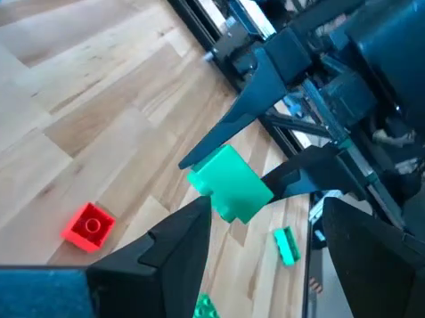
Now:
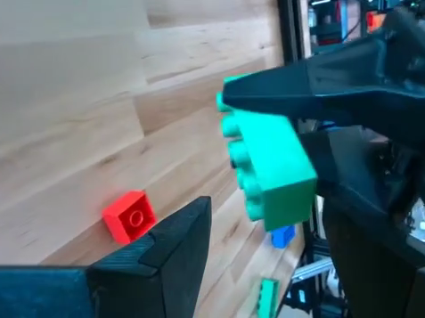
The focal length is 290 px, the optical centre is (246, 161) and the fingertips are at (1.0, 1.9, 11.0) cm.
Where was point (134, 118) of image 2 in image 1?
[55, 147]
